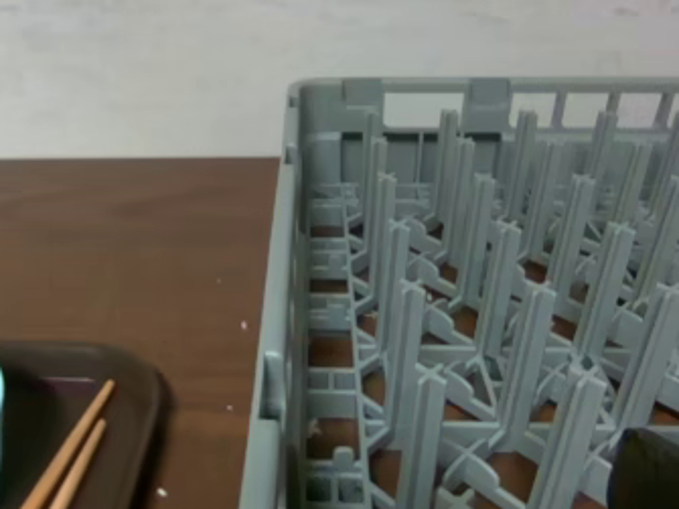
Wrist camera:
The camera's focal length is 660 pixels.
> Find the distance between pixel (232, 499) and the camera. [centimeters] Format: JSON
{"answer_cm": 29.0}
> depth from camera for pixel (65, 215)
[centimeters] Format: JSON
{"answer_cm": 50.3}
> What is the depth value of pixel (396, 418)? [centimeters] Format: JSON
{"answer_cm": 30.9}
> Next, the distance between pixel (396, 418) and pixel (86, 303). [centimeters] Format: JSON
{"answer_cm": 21.6}
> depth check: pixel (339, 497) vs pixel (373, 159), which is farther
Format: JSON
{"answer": "pixel (373, 159)"}
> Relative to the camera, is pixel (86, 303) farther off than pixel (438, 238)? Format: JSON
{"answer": false}
